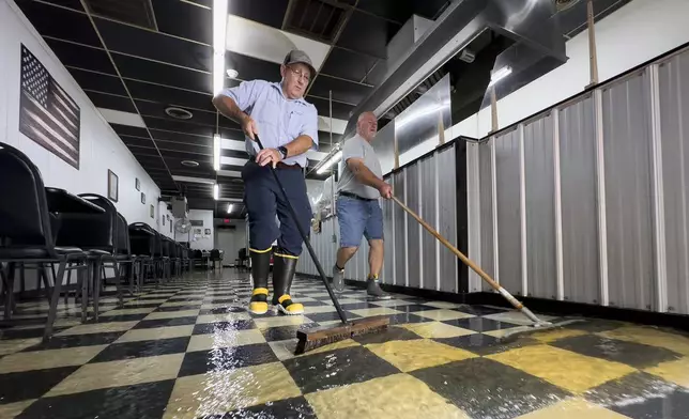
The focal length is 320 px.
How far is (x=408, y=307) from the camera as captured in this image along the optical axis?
2275 millimetres

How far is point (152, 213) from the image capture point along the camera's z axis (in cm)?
1057

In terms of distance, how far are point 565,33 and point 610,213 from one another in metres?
2.70

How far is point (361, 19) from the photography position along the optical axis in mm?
3615

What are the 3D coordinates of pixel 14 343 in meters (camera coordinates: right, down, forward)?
(-1.39, 0.56, 1.35)

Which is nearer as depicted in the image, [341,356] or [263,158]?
[341,356]

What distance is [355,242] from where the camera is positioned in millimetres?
2902

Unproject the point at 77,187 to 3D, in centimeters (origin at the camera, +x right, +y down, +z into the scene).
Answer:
(-404, -33, 488)

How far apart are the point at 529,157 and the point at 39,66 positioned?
5.24m

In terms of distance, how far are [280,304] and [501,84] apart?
3373 mm

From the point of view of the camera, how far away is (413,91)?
11.7ft

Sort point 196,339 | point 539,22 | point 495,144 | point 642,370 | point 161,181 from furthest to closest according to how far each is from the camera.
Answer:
point 161,181 → point 539,22 → point 495,144 → point 196,339 → point 642,370

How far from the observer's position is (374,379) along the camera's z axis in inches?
34.2

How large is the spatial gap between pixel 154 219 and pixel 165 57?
802 centimetres

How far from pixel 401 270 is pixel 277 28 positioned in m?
3.17

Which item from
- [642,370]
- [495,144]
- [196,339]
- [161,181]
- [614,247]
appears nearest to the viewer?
[642,370]

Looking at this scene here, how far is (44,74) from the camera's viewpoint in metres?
3.89

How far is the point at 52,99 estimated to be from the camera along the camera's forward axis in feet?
13.5

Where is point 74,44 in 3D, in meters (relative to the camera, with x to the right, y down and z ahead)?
(-3.30, -2.02, 3.94)

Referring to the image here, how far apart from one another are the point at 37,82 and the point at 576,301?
558 centimetres

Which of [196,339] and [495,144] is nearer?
[196,339]

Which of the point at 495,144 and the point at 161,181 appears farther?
the point at 161,181

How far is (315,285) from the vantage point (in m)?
4.41
